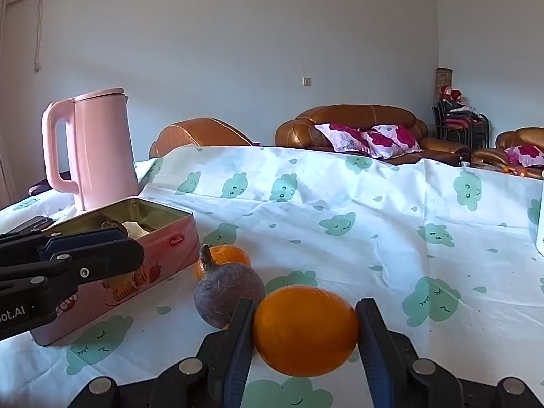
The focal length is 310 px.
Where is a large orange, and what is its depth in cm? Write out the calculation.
Pixel: (304, 329)
Edges: (253, 331), (358, 331)
Apparent span = 358 − 253 = 105 px
Real span ≈ 3.6 cm
Depth = focal length × real span ÷ apparent span = 310 × 3.6 ÷ 105 = 10.6 cm
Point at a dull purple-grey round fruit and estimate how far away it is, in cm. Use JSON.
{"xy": [228, 283], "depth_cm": 19.5}
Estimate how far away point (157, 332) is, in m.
0.20
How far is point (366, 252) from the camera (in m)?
0.32
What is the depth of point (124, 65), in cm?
190.4
